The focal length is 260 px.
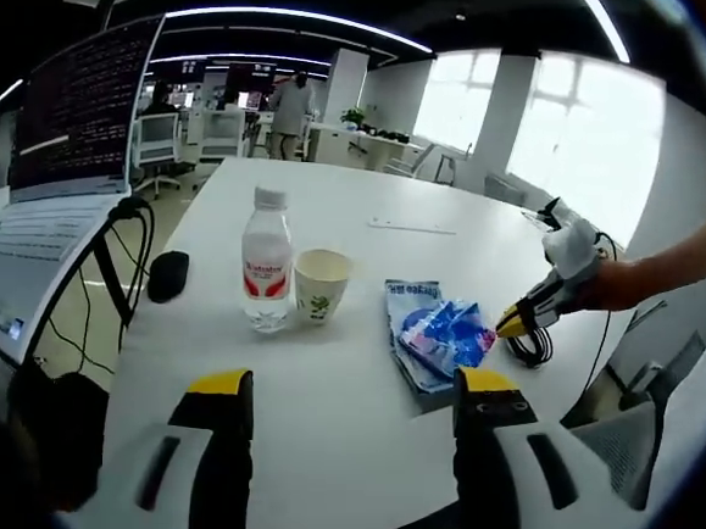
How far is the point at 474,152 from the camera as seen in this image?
2.988 meters

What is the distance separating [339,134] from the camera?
303.6 cm

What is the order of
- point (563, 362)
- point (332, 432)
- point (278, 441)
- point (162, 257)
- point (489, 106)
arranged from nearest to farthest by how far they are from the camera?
1. point (278, 441)
2. point (332, 432)
3. point (162, 257)
4. point (563, 362)
5. point (489, 106)

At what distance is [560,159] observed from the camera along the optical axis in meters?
1.890

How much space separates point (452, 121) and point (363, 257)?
3.973 metres

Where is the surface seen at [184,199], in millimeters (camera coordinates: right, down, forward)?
(-1778, -678, 2233)

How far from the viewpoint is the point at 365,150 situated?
4.160m

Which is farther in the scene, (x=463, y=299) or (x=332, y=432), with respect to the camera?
(x=463, y=299)

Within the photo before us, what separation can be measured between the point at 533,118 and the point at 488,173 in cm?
98.2

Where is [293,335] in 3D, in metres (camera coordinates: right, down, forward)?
(-0.075, 0.089, 0.308)

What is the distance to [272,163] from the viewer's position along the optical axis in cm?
93.0

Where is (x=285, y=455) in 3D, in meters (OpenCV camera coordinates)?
(-0.062, 0.177, 0.185)

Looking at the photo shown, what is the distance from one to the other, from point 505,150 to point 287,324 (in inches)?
129.07

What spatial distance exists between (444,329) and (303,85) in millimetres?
2807

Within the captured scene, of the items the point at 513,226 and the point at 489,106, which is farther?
the point at 489,106

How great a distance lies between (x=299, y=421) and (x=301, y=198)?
0.586m

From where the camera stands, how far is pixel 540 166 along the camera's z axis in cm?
214.5

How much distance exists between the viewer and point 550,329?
16.64 inches

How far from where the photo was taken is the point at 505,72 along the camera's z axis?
2.181 meters

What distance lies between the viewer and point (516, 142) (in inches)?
92.56

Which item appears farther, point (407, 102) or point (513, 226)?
point (407, 102)

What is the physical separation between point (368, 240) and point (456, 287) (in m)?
0.212

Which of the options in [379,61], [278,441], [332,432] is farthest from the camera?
[379,61]
